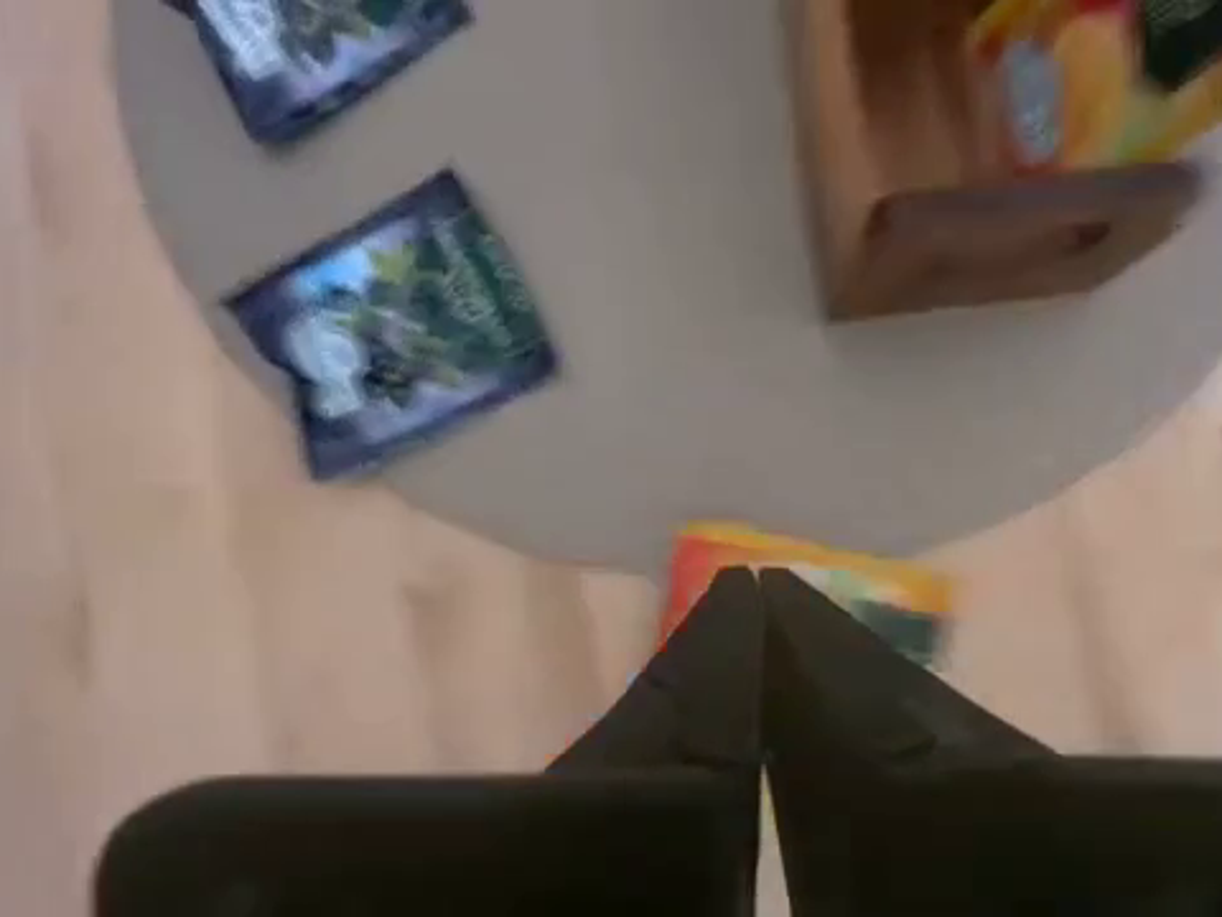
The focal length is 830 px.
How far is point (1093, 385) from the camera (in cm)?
22.6
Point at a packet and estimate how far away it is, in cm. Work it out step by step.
Location: (395, 322)
Edge pixels: (290, 377), (514, 267)
Span in the image = √((514 − 290)² + (377 − 267)²) = 250 px
True span ≈ 6.8 cm
Distance from the camera = focal length × true span ÷ span in the image = 830 × 6.8 ÷ 250 = 22.6 cm
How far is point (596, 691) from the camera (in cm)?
22.4
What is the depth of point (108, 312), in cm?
24.5
